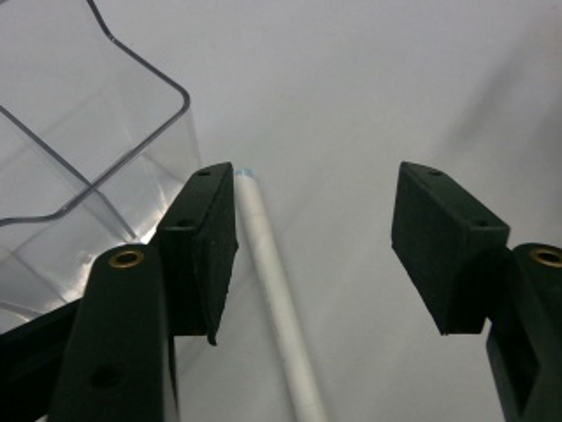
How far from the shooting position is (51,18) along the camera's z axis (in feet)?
0.427

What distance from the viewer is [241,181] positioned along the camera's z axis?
0.202m

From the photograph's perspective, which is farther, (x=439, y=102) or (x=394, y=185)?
(x=439, y=102)

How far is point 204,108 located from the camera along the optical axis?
237 mm

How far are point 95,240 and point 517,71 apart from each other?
0.291 metres

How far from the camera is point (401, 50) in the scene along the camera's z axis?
26.7 centimetres

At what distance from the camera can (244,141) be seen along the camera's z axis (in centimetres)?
22.8

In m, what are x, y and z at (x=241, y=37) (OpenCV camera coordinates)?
(-0.027, -0.120, 0.263)

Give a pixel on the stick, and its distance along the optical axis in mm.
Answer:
(273, 291), 180 mm

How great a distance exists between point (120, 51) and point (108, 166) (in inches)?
3.57

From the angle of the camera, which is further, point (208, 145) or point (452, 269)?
point (208, 145)

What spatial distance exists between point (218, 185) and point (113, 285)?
36mm

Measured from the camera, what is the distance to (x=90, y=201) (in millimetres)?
115

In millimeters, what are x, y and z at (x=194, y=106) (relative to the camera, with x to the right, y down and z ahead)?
(-54, -65, 237)

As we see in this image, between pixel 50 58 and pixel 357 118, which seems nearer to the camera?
pixel 50 58

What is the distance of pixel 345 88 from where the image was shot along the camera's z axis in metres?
0.250

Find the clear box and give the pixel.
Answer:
(30, 132)

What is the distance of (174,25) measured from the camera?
10.45 inches

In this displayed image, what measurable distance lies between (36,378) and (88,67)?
0.403 ft
